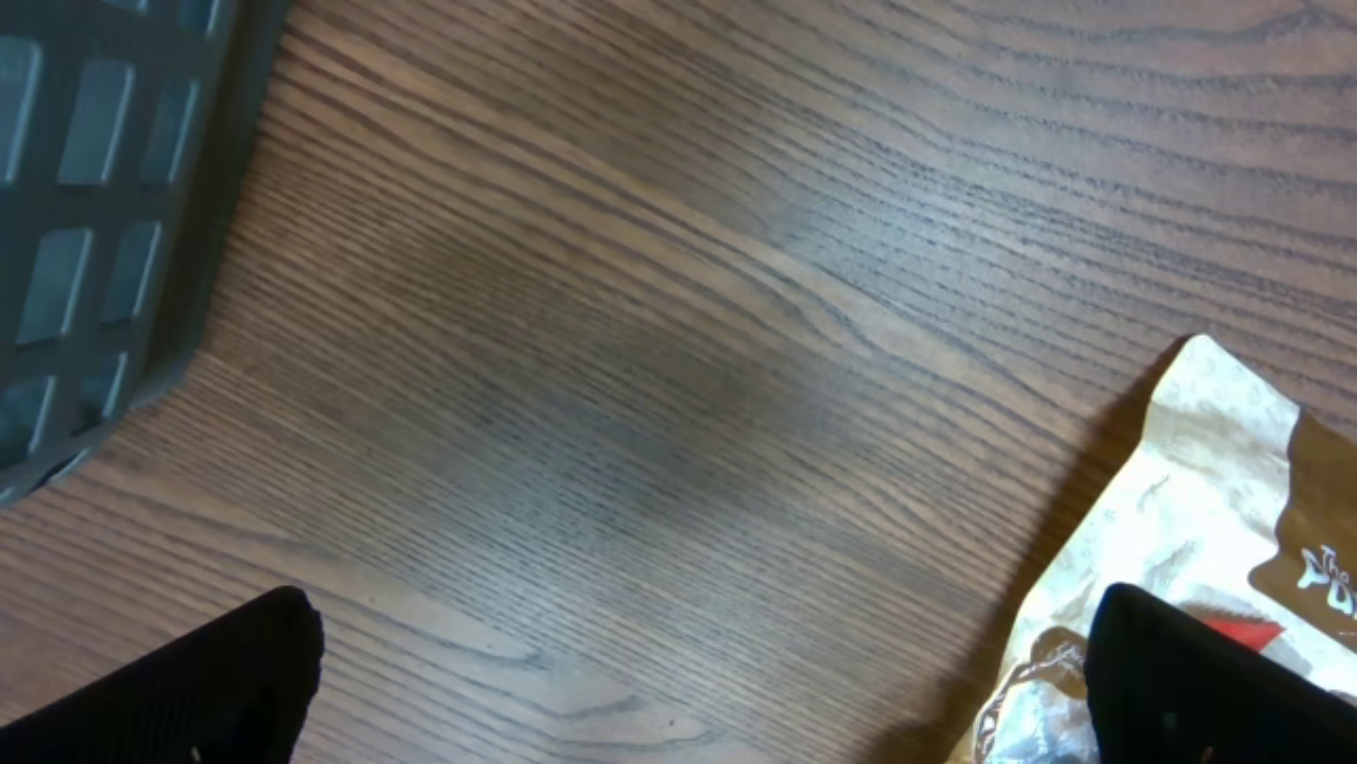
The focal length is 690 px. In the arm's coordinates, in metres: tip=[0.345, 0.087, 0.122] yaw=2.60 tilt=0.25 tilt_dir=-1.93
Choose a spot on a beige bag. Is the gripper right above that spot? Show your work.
Beige bag: pixel (1218, 527)
Where the gripper would land: (698, 408)
Offset right in the image ~ 0.147 m
Offset up in the image ~ -0.025 m
Image right, in the arm's axes = (cos(yaw), sin(yaw)) = (cos(2.60), sin(2.60)) = (-0.857, 0.516)
Image up, in the arm's axes = (-sin(yaw), cos(yaw)) = (-0.516, -0.857)
Move = offset right * image right + offset up * image up = 0.147 * (-0.857, 0.516) + (-0.025) * (-0.516, -0.857) = (-0.113, 0.097) m
Target = tip + move = (0.345, 0.087) + (-0.113, 0.097) = (0.232, 0.184) m
Length of the move = sqrt((-0.113)**2 + 0.097**2) = 0.149 m
Lined up (within 0.02 m)? 0.149 >= 0.02, so no
